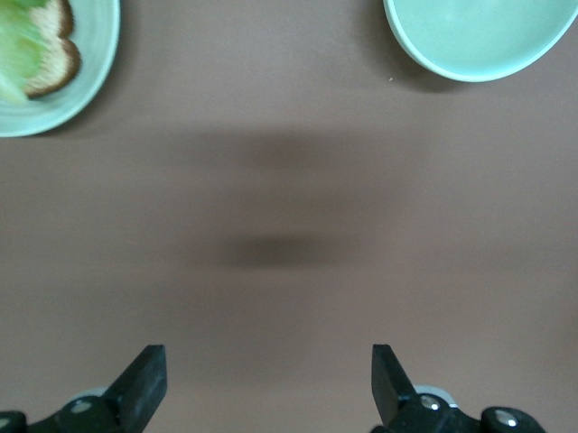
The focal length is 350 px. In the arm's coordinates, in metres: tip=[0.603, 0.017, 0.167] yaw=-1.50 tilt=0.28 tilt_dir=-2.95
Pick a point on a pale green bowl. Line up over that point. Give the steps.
Pale green bowl: at (464, 40)
Spot straight below the gripper: (273, 222)
Error right in the image ≈ 0.153 m
Error up in the image ≈ 0.148 m
Image right, in the arm's axes = (cos(yaw), sin(yaw)) = (cos(-1.50), sin(-1.50)) = (0.071, -0.997)
Image up, in the arm's axes = (-sin(yaw), cos(yaw)) = (0.997, 0.071)
Move = error right × image right + error up × image up = 0.153 × (0.071, -0.997) + 0.148 × (0.997, 0.071) = (0.158, -0.142) m
New position = tip + move = (0.603, 0.017) + (0.158, -0.142) = (0.761, -0.125) m
Distance to move = √(0.158² + (-0.142)²) = 0.212 m
Lined up before the move (within 0.02 m)? 0.212 ≥ 0.02, so no
